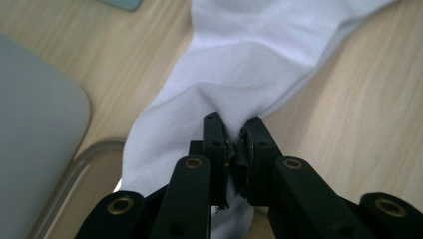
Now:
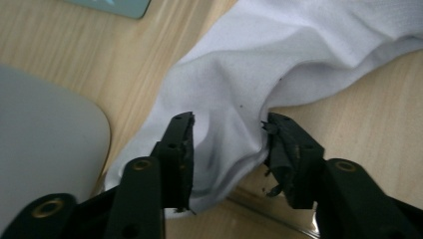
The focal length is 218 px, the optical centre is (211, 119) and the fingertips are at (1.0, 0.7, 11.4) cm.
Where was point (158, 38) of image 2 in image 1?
[148, 30]
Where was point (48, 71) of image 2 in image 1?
[35, 47]
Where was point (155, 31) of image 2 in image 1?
[145, 24]
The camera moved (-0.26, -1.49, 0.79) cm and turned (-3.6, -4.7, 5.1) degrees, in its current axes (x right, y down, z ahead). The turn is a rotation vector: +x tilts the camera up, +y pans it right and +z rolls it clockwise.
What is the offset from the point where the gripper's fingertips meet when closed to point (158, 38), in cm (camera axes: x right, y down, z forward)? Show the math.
Same point in image 1: (148, 30)
Lens distortion: small
With the camera's turn undone = (148, 30) rotated by (3.6, 4.7, -5.1) degrees = (157, 21)
Parallax in y = 21 - 38 = -17 px
Pixels from centre = 21 - 119 = -98 px
Depth = (focal length * move down - pixels from centre * move ahead) / parallax = (218 * (-1.49) - (-98) * 0.79) / (-17) = (-324.82 - (-77.42)) / (-17) = -247.4 / (-17) = 14.6 cm
Right of the camera = (x - centre x) * depth / focal length = (158 - 211) * 14.6 / 218 = -3.5 cm
Down from the camera = (y - centre y) * depth / focal length = (38 - 119) * 14.6 / 218 = -5.4 cm
Offset = (right, down, depth) - fingertips = (-3.5, -5.4, 14.6) - (1.0, 0.7, 11.4) = (-4.5, -6.1, 3.2) cm
Between the fingers? no
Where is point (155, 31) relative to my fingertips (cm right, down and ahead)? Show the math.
Same point in image 1: (145, 24)
Lens distortion: small
With the camera's turn undone = (145, 24) rotated by (3.6, 4.7, -5.1) degrees = (154, 15)
Parallax in y = 15 - 31 = -16 px
Pixels from centre = 15 - 119 = -104 px
Depth = (focal length * move down - pixels from centre * move ahead) / parallax = (218 * (-1.49) - (-104) * 0.79) / (-16) = (-324.82 - (-82.16)) / (-16) = -242.66 / (-16) = 15.2 cm
Right of the camera = (x - centre x) * depth / focal length = (155 - 211) * 15.2 / 218 = -3.9 cm
Down from the camera = (y - centre y) * depth / focal length = (31 - 119) * 15.2 / 218 = -6.1 cm
Offset = (right, down, depth) - fingertips = (-3.9, -6.1, 15.2) - (1.0, 0.7, 11.4) = (-4.9, -6.8, 3.8) cm
Between the fingers? no
